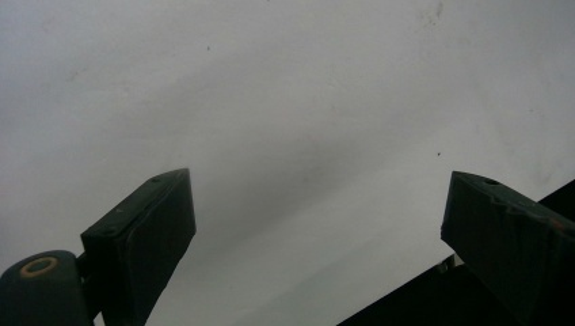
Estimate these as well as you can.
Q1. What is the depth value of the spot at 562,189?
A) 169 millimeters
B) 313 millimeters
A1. A)

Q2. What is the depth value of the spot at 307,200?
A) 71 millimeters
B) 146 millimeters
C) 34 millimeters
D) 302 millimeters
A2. B)

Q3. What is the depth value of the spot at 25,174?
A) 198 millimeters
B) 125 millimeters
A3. B)

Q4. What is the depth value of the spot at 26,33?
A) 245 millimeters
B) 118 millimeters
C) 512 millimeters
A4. B)

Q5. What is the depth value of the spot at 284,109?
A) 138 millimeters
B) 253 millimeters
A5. A)

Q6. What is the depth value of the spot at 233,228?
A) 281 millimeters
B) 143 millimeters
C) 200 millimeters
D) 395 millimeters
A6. B)

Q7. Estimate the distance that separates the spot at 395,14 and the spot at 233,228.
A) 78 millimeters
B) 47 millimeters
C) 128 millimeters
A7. C)

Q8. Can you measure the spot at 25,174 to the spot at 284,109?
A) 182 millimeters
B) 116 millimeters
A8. B)

